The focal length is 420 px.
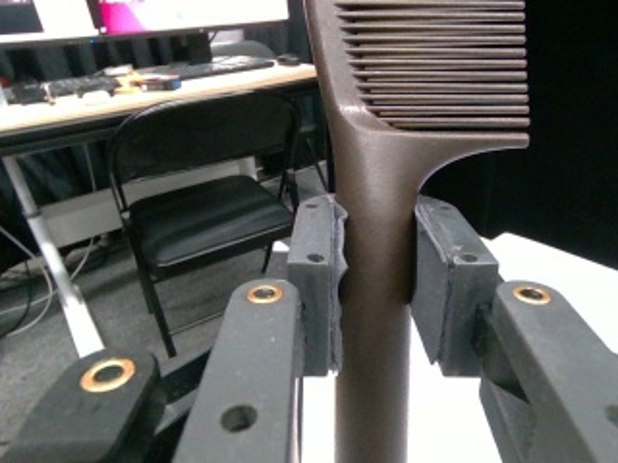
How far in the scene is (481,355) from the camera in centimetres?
7.8

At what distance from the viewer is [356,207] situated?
9.8 centimetres

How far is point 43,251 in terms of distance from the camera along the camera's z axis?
4.482 ft

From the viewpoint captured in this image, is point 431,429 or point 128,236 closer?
point 431,429

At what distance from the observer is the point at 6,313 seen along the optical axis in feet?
5.020

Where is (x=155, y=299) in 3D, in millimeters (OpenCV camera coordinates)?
(-381, 172, 1085)

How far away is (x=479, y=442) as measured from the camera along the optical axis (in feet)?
0.942

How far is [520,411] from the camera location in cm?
6.5

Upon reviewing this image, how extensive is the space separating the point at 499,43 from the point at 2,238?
179.7 cm

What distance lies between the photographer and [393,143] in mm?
94

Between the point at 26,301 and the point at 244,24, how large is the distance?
1254mm

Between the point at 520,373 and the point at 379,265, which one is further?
the point at 379,265

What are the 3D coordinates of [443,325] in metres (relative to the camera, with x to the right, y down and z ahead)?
(0.026, 0.018, 0.080)

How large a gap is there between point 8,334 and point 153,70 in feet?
3.220

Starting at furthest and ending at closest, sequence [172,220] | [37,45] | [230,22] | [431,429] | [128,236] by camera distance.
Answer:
1. [230,22]
2. [37,45]
3. [172,220]
4. [128,236]
5. [431,429]

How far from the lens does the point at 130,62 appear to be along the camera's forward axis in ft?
5.676

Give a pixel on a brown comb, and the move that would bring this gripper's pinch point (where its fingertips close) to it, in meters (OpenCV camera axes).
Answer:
(391, 145), offset (-0.001, -0.022, -0.016)

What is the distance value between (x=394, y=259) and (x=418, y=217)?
1.1 centimetres
